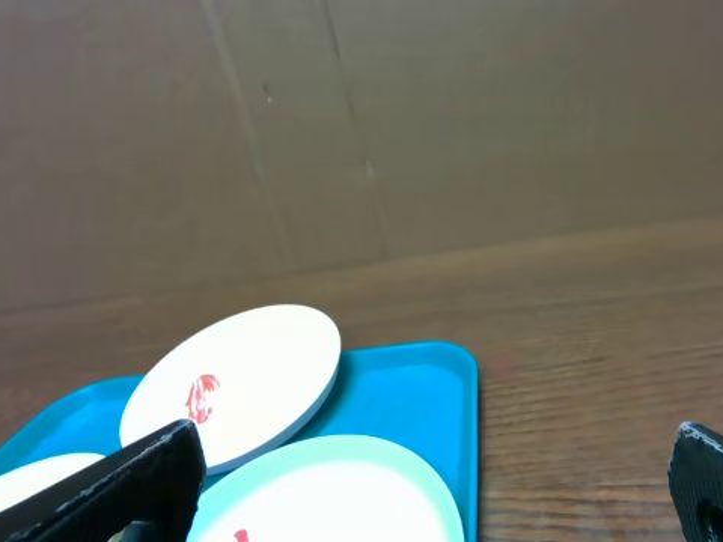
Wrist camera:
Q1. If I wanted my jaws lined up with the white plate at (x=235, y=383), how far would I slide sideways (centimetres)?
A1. Should be 18.0 cm left.

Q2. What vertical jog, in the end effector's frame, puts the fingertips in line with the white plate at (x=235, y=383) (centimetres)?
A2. Move 20.3 cm down.

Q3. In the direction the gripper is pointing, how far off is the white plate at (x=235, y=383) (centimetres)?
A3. I'd say 28.2 cm.

